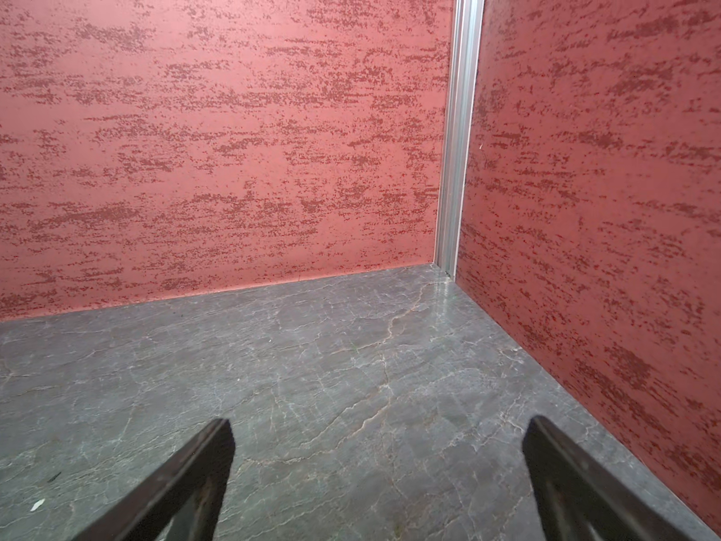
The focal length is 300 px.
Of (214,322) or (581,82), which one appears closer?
(581,82)

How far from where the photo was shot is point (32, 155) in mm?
393

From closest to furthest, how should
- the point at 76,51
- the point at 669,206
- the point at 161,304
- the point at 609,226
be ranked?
1. the point at 669,206
2. the point at 609,226
3. the point at 76,51
4. the point at 161,304

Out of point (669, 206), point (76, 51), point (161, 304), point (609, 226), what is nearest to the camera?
point (669, 206)

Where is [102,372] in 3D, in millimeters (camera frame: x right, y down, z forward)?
(-280, 103, 345)

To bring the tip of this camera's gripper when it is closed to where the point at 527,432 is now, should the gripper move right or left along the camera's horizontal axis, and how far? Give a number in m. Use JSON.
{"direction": "right", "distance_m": 0.047}

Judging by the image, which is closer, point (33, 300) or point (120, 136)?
point (120, 136)

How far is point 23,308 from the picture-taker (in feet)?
1.532

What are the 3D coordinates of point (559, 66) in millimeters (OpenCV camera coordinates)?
(216, -206, 315)

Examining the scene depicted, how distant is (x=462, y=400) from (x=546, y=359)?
17.3 cm

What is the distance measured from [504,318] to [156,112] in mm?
555

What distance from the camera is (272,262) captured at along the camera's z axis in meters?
0.519

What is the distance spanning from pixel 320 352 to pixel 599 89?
0.382 m

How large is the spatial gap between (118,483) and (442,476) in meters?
0.247

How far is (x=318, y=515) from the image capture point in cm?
21.5

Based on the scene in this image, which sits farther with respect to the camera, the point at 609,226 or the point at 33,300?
the point at 33,300

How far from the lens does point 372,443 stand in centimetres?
25.9

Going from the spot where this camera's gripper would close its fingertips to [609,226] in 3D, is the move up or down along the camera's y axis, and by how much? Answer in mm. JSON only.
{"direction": "up", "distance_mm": 90}

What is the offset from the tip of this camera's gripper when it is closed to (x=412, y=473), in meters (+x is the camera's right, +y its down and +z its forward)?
(0.036, 0.098, 0.141)

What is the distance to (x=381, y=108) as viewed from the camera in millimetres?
470

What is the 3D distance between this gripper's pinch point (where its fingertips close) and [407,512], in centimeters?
16.3

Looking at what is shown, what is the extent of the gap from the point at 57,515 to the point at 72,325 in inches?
10.98

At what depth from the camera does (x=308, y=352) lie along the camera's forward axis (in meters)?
0.362

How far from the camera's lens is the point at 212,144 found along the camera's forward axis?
0.432 metres

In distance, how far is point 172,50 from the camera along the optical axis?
0.383 metres

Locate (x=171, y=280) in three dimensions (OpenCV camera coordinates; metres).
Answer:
(-0.298, 0.015, 0.495)

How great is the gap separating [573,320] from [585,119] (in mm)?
202
